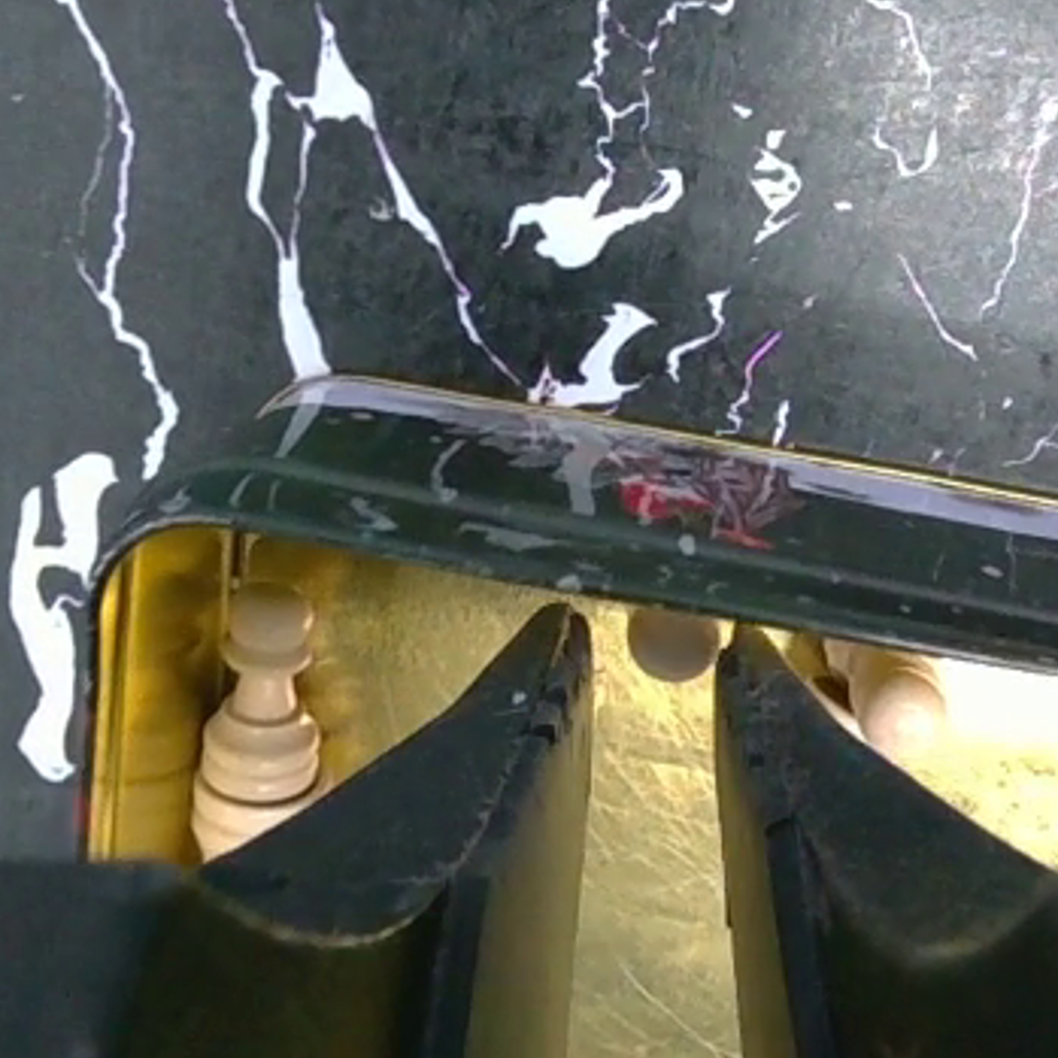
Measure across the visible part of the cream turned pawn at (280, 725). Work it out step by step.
Real size ≈ 1.4 cm
Edge pixels: (212, 715), (320, 732)
Apparent size = √((320 − 212)² + (732 − 715)²) = 109 px
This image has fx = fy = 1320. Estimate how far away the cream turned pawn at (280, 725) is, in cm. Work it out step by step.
Depth = focal length × real size / apparent size = 1320 × 1.4 / 109 = 17.0 cm
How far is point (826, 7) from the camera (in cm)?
16.0
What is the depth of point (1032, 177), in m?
0.166
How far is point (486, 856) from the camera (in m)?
0.080
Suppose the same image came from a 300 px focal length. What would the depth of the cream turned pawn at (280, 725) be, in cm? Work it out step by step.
Depth = focal length × real size / apparent size = 300 × 1.4 / 109 = 3.9 cm
